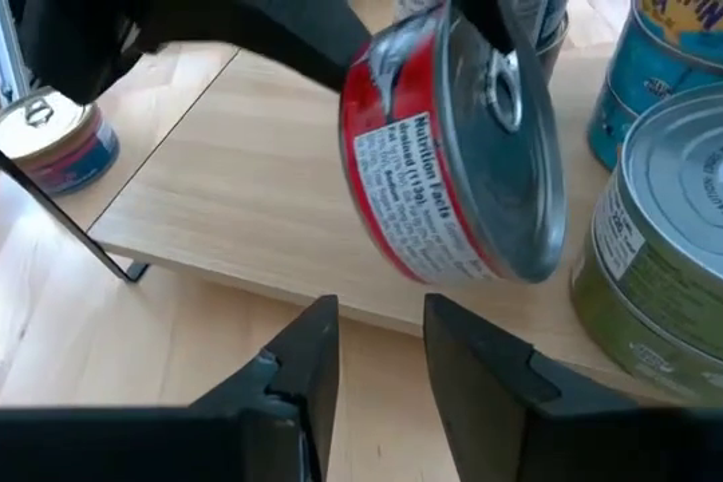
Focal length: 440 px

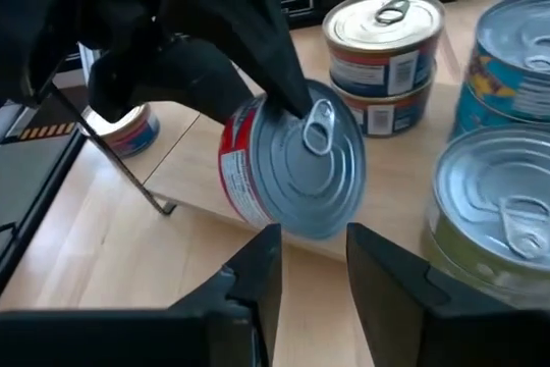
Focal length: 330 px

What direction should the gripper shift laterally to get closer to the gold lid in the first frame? Left.
